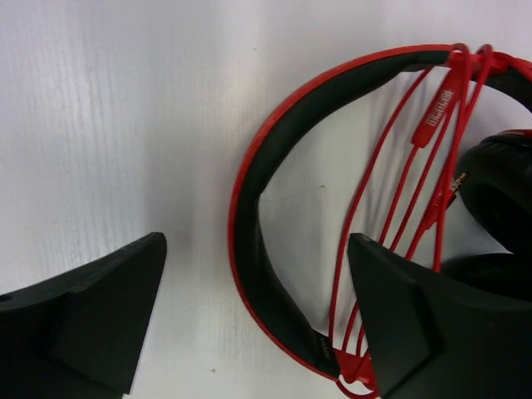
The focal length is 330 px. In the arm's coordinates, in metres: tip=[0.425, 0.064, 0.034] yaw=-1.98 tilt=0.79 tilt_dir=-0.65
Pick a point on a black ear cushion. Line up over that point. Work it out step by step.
Black ear cushion: pixel (499, 178)
Spot straight below the gripper: (255, 239)
Gap right in the picture ≈ 0.112 m
Gap up in the picture ≈ 0.028 m
Picture right, in the arm's axes = (cos(yaw), sin(yaw)) = (cos(-1.98), sin(-1.98)) = (-0.398, -0.917)
Picture up, in the arm's axes = (-sin(yaw), cos(yaw)) = (0.917, -0.398)
Move = gap right × picture right + gap up × picture up = 0.112 × (-0.398, -0.917) + 0.028 × (0.917, -0.398) = (-0.019, -0.114) m
Goal = tip + move = (0.425, 0.064) + (-0.019, -0.114) = (0.406, -0.050) m
Length of the move = √((-0.019)² + (-0.114)²) = 0.116 m
Lined up before the move (within 0.02 m)? 0.116 ≥ 0.02, so no
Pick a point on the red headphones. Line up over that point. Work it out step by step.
Red headphones: pixel (247, 178)
Spot straight below the gripper: (255, 239)
Gap right in the picture ≈ -0.005 m
Gap up in the picture ≈ 0.028 m
Picture right, in the arm's axes = (cos(yaw), sin(yaw)) = (cos(-1.98), sin(-1.98)) = (-0.398, -0.917)
Picture up, in the arm's axes = (-sin(yaw), cos(yaw)) = (0.917, -0.398)
Move = gap right × picture right + gap up × picture up = -0.005 × (-0.398, -0.917) + 0.028 × (0.917, -0.398) = (0.028, -0.007) m
Goal = tip + move = (0.425, 0.064) + (0.028, -0.007) = (0.453, 0.057) m
Length of the move = √(0.028² + (-0.007)²) = 0.029 m
Lined up before the move (within 0.02 m)? 0.029 ≥ 0.02, so no
